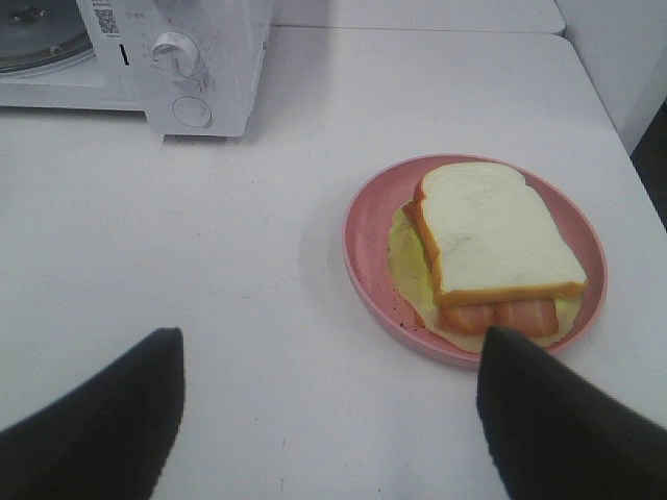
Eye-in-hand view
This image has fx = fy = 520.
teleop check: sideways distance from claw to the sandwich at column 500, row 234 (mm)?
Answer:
131 millimetres to the right
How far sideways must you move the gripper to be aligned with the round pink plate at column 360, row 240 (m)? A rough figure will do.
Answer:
0.03 metres to the right
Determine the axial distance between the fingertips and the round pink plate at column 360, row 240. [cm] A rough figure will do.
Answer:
about 30 centimetres
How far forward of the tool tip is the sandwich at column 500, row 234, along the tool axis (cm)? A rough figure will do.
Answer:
about 26 centimetres
